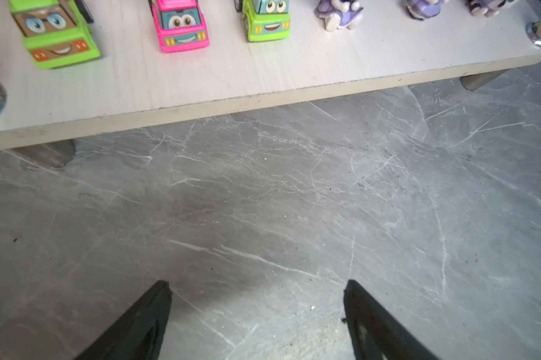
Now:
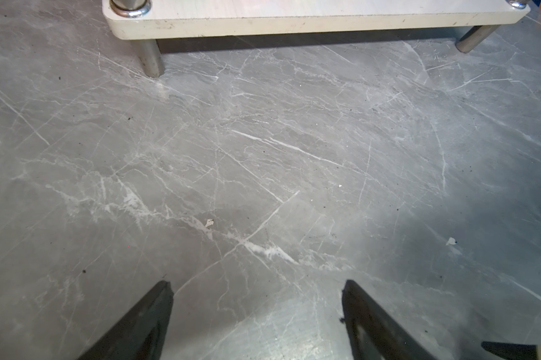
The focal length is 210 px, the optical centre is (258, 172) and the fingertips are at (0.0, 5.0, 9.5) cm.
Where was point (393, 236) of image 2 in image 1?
out of view
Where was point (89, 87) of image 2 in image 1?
out of view
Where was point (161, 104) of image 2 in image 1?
[66, 210]
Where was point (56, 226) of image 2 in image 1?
out of view
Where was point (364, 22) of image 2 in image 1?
[346, 88]
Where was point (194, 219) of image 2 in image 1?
out of view
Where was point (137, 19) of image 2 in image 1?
out of view
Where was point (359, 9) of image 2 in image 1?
[339, 73]
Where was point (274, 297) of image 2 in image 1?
out of view
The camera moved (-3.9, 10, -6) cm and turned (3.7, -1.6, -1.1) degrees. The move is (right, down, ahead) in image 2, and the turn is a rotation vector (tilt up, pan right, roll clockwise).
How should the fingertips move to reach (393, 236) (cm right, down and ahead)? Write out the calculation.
In image 1: out of view, so can't triangulate
Depth by eye ≈ 21.1 cm
Right of the camera ≈ 13.6 cm
Down from the camera ≈ 6.0 cm
Offset = (right, down, depth) - fingertips = (13.6, 6.0, 21.1) - (0.0, 5.0, 9.5) = (13.6, 1.0, 11.6) cm
Would the fingertips close on that exact spot? no
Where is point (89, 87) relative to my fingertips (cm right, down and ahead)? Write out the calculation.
In image 1: out of view, so can't triangulate
Depth by eye ≈ 21.2 cm
Right of the camera ≈ -17.0 cm
Down from the camera ≈ -8.1 cm
Offset = (right, down, depth) - fingertips = (-17.0, -8.1, 21.2) - (0.0, 5.0, 9.5) = (-17.0, -13.1, 11.7) cm
Would the fingertips close on that exact spot? no
